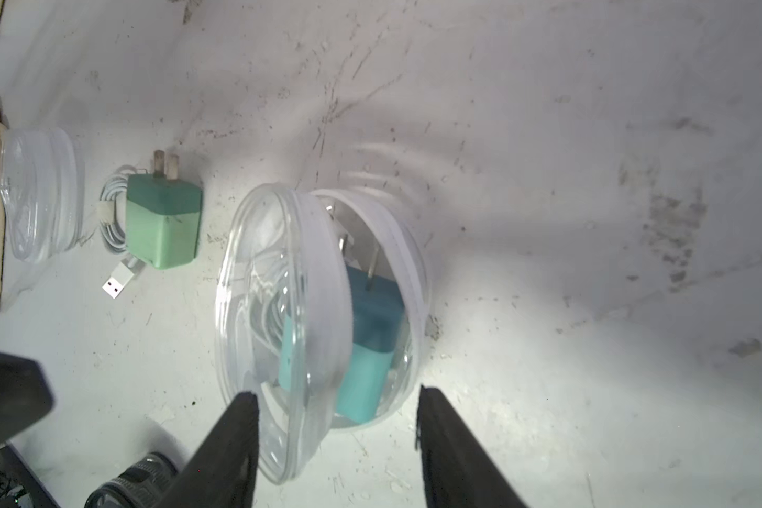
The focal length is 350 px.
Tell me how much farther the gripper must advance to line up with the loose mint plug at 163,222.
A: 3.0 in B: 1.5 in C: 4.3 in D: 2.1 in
C
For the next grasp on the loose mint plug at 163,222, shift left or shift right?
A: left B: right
A
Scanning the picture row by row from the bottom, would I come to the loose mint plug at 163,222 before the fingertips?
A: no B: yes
A
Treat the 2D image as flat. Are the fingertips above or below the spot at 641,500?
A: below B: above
B
